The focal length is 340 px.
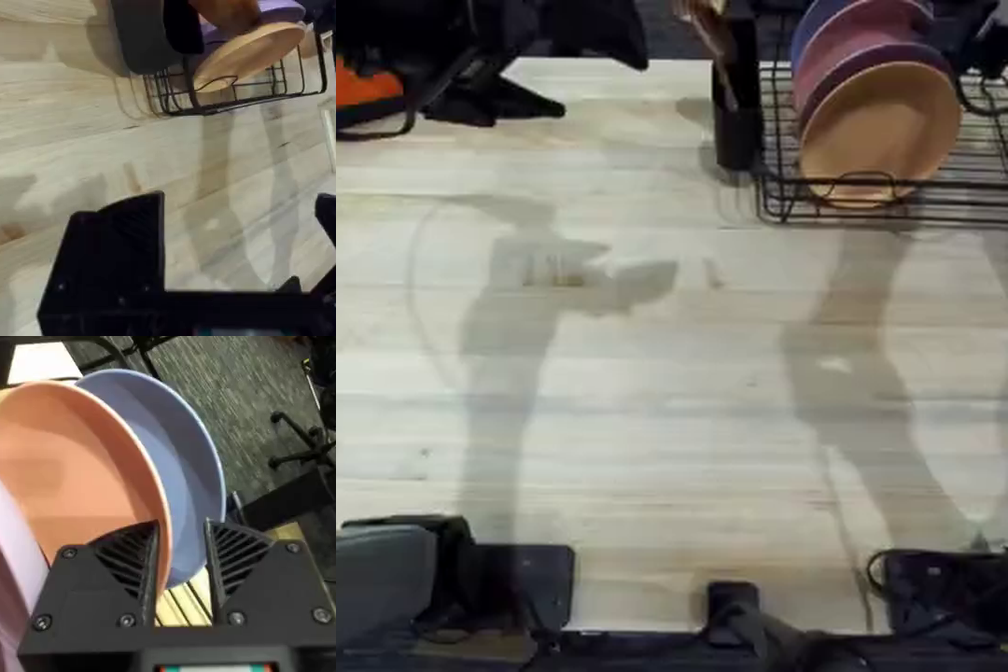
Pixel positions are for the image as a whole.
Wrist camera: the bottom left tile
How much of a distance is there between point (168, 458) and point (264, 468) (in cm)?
188.2

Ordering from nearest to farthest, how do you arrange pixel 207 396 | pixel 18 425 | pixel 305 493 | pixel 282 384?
pixel 18 425 → pixel 305 493 → pixel 207 396 → pixel 282 384

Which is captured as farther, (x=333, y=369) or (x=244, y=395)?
(x=333, y=369)

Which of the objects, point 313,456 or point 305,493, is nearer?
point 305,493

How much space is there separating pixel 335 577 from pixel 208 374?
1446mm

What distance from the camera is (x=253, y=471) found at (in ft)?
6.49

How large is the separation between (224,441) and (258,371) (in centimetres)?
85.0

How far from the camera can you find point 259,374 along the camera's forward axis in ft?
8.01

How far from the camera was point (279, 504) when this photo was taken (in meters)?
1.46

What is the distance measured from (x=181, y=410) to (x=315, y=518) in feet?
6.97

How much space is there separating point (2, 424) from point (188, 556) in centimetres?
16.3

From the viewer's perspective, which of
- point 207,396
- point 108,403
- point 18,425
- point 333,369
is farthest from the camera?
point 333,369

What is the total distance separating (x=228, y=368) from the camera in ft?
7.33

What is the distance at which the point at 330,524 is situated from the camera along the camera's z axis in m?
2.20

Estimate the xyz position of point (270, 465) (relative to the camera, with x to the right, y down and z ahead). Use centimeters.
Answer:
(63.0, -23.9, 208.3)

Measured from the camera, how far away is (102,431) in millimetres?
208

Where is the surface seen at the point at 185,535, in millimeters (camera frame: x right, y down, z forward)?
(14, 24, 266)

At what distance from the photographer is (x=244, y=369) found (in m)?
2.35

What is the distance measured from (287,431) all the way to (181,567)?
230.9 centimetres

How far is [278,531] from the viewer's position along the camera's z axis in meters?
1.72

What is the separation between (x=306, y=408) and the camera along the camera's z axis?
263.8 cm

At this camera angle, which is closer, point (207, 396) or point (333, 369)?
point (207, 396)

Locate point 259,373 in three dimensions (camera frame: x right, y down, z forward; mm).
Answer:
(668, -948, 2446)
